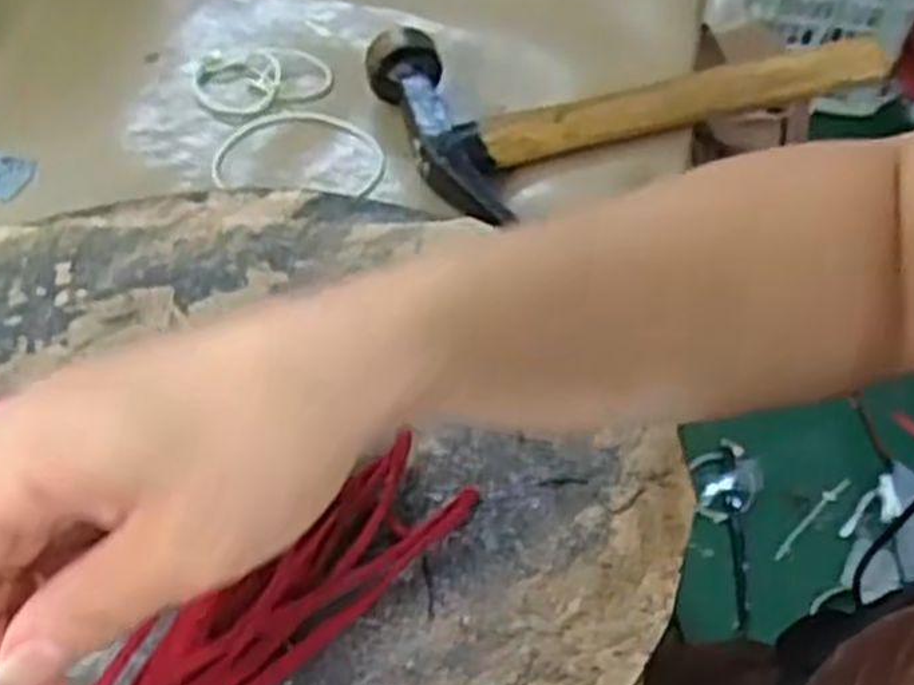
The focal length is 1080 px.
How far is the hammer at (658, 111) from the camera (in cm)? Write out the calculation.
Edge pixels: (364, 65), (889, 75)
Physical span parallel to the image plane ≈ 24.7 cm
Apparent span = √((889 − 364)² + (75 − 65)²) = 525 px
Depth = focal length × physical span ÷ apparent span = 1080 × 24.7 ÷ 525 = 50.8 cm
